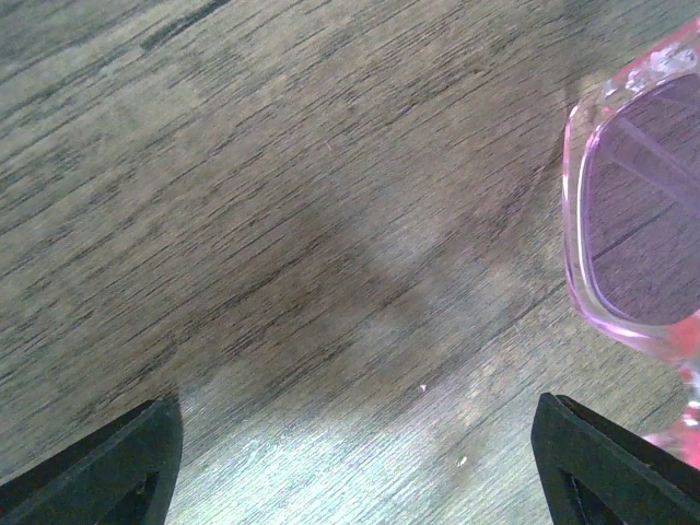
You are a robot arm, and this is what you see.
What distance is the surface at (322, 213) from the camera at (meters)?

Close to 0.100 m.

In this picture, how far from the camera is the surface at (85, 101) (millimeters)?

Roughly 83 mm from the viewpoint.

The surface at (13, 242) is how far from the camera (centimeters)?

Close to 8.4 cm.

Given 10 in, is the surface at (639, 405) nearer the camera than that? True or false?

true

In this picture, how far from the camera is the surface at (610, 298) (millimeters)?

The depth is 129 mm.

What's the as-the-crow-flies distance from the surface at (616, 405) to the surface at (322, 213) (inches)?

About 4.5 in.

